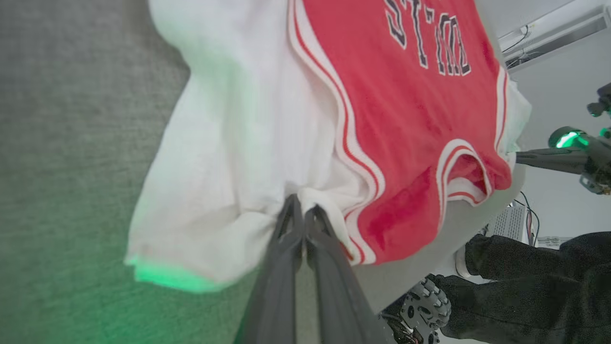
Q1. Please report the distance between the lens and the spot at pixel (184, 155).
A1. around 8.3 centimetres

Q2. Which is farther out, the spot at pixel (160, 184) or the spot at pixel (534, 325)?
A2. the spot at pixel (534, 325)

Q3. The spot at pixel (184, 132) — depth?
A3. around 8.6 centimetres

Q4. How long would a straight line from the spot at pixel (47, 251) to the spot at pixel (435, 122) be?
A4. around 22.0 centimetres

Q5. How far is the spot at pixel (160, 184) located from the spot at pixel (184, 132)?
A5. around 2.0 centimetres

